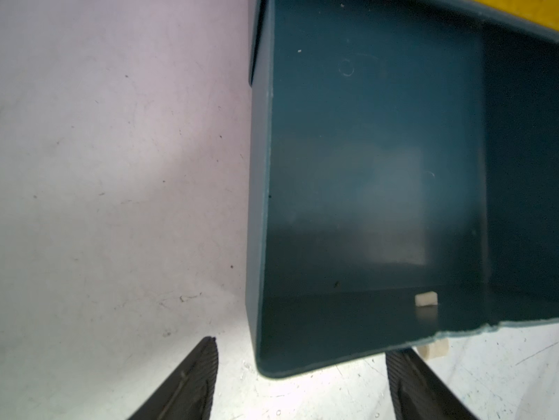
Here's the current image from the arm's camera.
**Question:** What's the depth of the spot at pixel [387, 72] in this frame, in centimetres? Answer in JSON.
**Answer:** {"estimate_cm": 14.7}

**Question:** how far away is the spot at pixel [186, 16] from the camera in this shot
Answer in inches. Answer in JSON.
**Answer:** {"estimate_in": 5.3}

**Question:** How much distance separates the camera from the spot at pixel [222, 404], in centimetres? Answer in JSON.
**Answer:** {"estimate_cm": 12.3}

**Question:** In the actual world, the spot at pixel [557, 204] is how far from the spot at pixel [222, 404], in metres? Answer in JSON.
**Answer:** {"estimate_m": 0.215}

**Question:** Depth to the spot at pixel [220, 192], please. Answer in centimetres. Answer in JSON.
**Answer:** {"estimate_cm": 13.1}

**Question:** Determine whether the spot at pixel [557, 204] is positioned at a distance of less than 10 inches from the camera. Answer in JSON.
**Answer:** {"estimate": true}

